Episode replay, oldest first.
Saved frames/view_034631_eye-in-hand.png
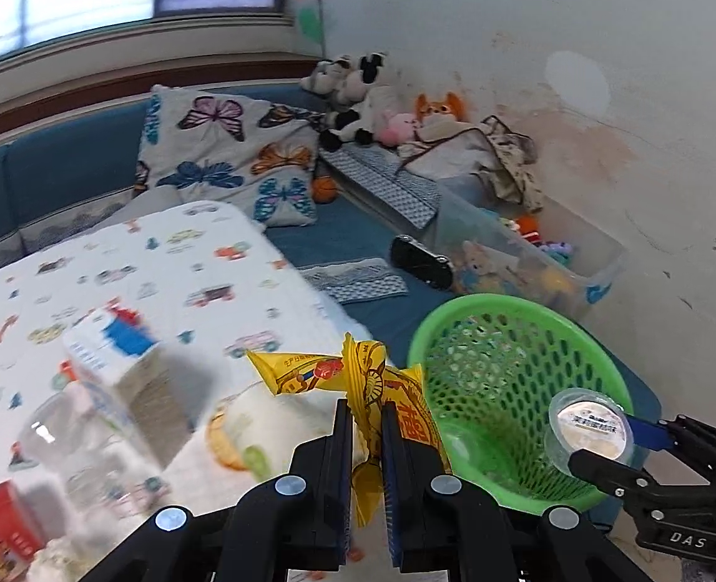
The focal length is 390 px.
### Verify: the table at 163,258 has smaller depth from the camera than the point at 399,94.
Yes.

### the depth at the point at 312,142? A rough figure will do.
About 1.23 m.

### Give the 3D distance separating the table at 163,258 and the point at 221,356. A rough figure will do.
About 0.18 m.

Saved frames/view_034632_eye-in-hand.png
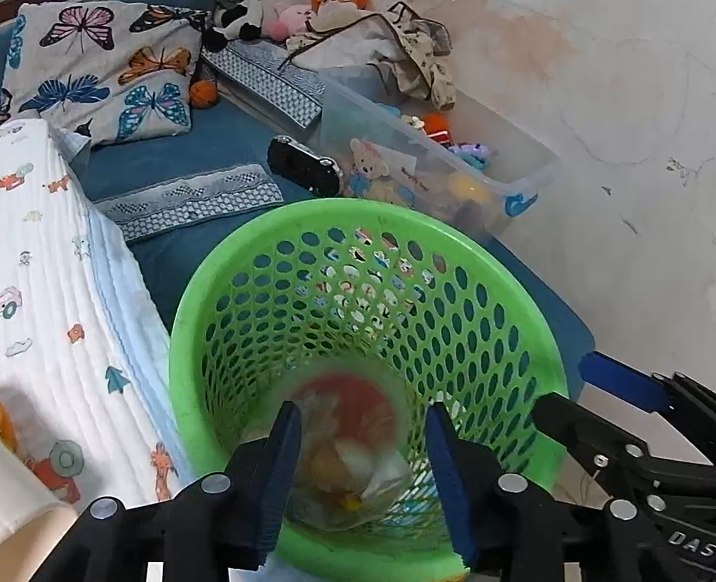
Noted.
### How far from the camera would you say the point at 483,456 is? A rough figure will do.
About 0.09 m.

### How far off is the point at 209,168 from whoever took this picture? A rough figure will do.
About 0.78 m.

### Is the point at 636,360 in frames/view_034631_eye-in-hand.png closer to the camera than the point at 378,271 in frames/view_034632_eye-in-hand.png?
No.

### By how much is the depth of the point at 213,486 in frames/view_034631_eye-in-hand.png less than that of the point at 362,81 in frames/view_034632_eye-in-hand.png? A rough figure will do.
0.49 m.

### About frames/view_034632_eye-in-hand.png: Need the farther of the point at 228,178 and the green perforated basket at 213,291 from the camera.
The point at 228,178.

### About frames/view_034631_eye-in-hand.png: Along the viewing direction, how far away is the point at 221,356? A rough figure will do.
About 0.33 m.

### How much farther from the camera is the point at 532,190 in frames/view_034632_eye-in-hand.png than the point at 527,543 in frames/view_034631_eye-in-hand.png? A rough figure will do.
0.52 m.

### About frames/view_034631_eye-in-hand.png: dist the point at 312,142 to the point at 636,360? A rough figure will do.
About 1.19 m.

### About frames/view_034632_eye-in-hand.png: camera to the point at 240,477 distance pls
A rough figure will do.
About 0.08 m.

